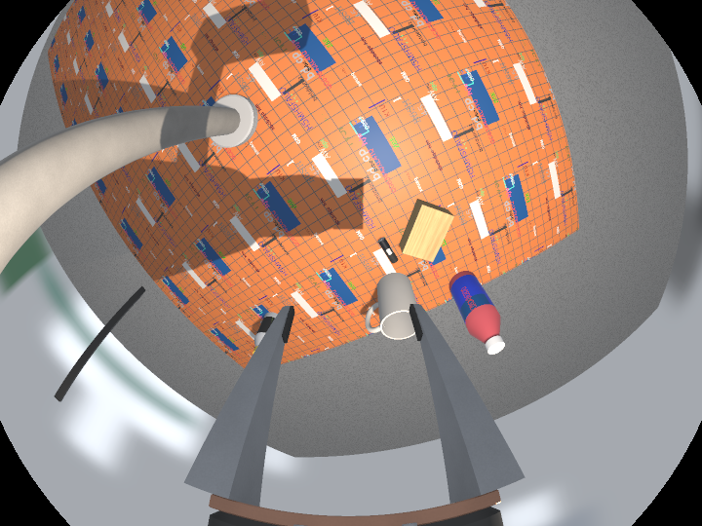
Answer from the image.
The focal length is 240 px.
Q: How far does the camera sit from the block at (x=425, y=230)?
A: 36.3 centimeters
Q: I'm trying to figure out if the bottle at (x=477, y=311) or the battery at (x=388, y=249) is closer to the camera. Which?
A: the bottle
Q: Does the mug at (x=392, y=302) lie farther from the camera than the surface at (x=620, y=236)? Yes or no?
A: no
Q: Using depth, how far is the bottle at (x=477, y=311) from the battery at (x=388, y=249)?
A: 18.4 centimeters
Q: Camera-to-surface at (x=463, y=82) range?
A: 26.8 centimeters
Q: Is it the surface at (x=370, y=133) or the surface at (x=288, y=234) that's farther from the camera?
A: the surface at (x=288, y=234)
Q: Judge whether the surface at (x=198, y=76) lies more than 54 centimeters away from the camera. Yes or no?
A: no
